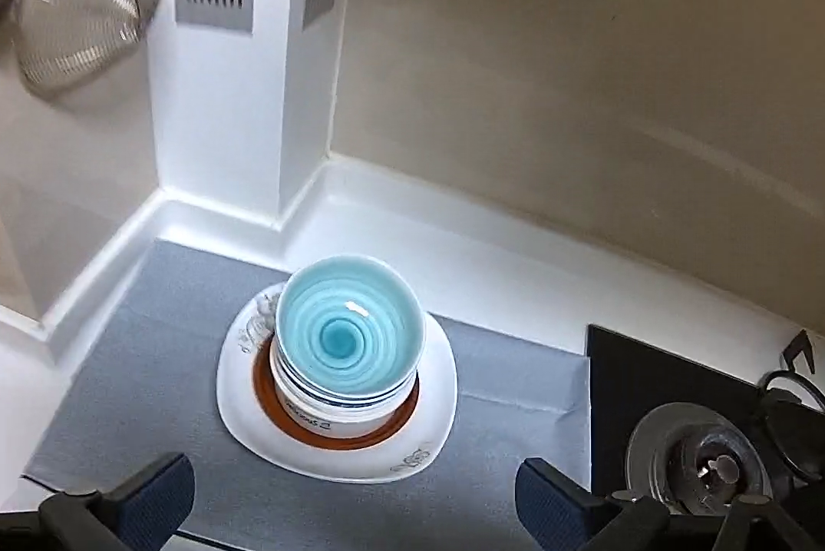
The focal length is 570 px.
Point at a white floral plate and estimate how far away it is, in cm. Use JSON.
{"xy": [414, 445], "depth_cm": 48.2}
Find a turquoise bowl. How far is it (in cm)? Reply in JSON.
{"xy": [351, 323], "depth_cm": 48.4}
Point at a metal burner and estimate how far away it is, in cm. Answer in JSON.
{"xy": [688, 459], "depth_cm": 48.2}
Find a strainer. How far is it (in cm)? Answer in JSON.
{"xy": [86, 4], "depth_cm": 31.6}
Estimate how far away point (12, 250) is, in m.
0.40
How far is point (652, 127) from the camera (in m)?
0.52
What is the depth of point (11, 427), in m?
0.46
